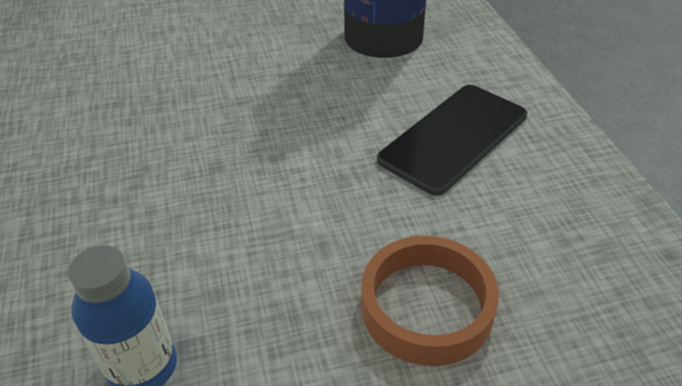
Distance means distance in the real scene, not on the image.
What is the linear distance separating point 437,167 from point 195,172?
0.688 ft

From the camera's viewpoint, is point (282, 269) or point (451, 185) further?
point (451, 185)

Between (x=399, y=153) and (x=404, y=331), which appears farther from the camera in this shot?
(x=399, y=153)

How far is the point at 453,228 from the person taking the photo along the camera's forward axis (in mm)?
498

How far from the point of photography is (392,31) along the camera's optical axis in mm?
651

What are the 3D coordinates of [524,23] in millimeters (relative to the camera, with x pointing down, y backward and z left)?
(-566, -2110, -615)

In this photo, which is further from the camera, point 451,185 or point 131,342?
point 451,185

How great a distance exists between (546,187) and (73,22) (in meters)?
0.565

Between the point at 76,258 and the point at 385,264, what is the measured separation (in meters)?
0.206

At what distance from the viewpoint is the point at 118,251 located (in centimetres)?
35.3

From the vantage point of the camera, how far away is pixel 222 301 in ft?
1.484

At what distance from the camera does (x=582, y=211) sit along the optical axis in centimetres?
50.8

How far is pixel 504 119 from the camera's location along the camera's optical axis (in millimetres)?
582

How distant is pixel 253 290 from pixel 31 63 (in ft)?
1.334

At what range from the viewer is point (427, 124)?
22.79 inches

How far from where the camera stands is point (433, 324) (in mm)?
436

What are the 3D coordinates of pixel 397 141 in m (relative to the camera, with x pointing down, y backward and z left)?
(-0.045, -0.562, -0.051)

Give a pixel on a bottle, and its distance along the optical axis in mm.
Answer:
(121, 319), 352 mm
